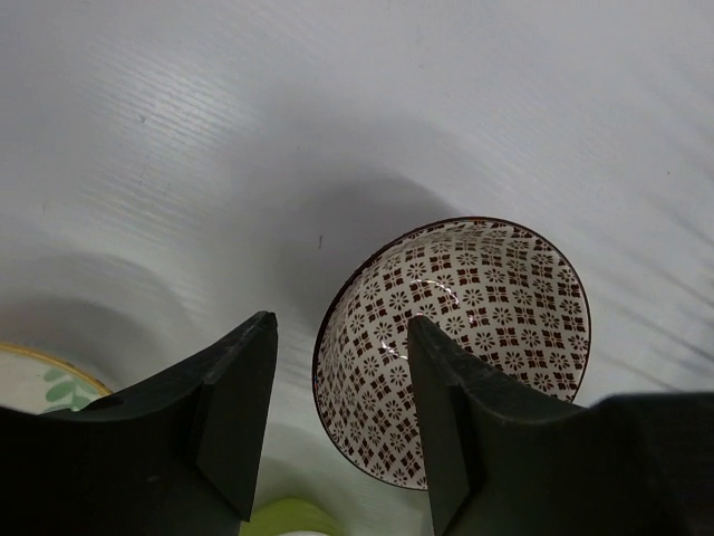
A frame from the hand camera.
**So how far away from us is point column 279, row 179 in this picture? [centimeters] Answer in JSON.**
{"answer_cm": 19.6}

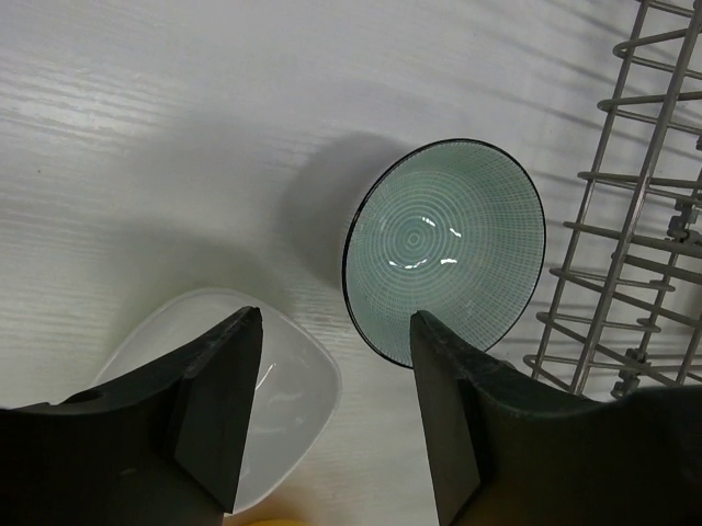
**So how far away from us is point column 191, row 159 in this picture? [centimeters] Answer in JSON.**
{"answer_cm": 20.2}

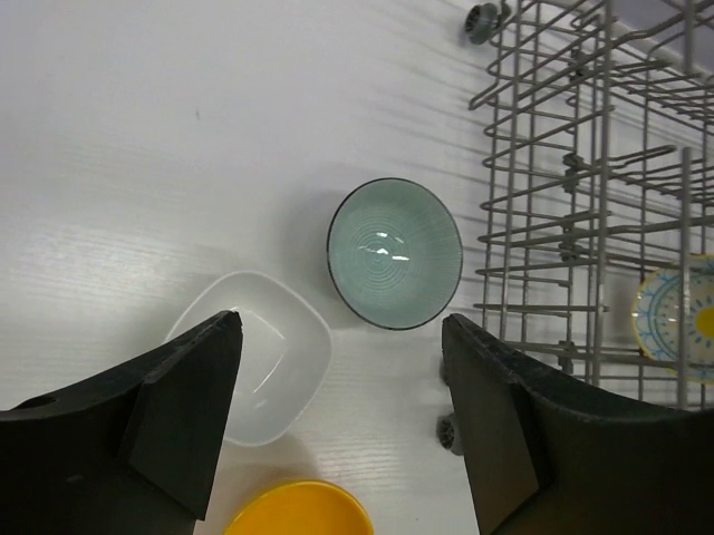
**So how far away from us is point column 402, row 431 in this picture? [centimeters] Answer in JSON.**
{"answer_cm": 37.2}

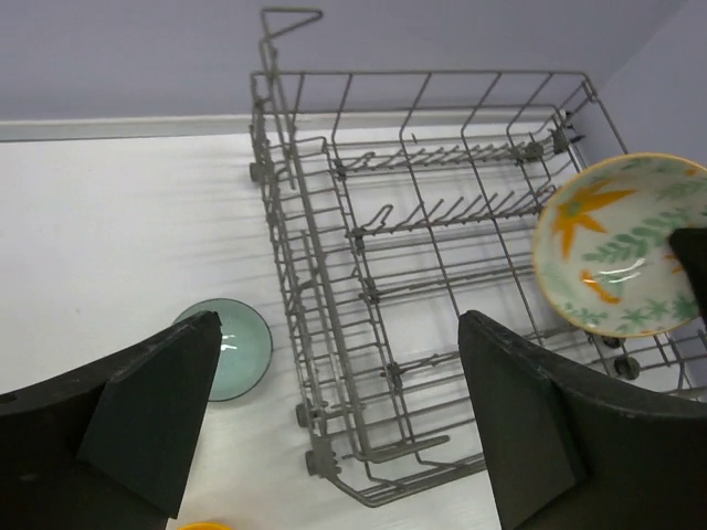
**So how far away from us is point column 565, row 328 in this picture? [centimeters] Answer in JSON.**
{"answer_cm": 61.3}

